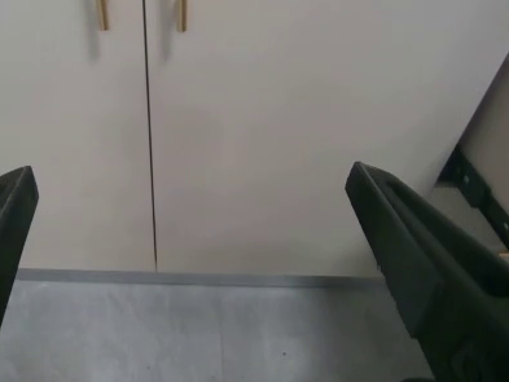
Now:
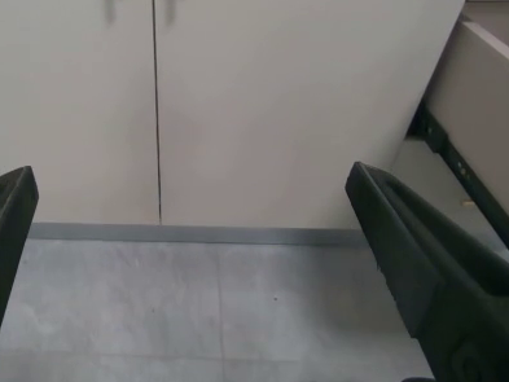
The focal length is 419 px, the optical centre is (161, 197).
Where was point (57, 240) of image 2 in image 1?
[43, 281]
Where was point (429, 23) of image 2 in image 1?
[473, 62]
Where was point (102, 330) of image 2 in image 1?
out of view
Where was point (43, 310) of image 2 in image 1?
[26, 366]
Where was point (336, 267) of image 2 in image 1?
[350, 315]
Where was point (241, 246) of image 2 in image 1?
[245, 290]
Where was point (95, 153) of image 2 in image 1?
[81, 199]
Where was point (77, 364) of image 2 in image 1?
out of view
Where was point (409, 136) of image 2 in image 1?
[442, 181]
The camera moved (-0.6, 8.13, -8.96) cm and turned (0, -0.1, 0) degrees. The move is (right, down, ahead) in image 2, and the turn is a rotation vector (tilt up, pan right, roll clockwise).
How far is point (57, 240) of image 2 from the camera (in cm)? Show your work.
Same point in image 1: (43, 281)
Lens distortion: small
With the camera's turn undone = (43, 281) rotated by (0, 0.1, 0) degrees = (44, 281)
Disparity in y = 281 − 240 = 41 px
Pixels from centre = 281 − 197 = 84 px
Depth = (focal length × move down − pixels from centre × move ahead) / disparity = (419 × 8.13 − 84 × (-8.96)) / 41 = (3406.47 − (-752.64)) / 41 = 4159.11 / 41 = 101.4 cm
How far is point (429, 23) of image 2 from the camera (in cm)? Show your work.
Same point in image 1: (473, 62)
Lens distortion: too large to triangulate
Depth ≈ 55.6 cm
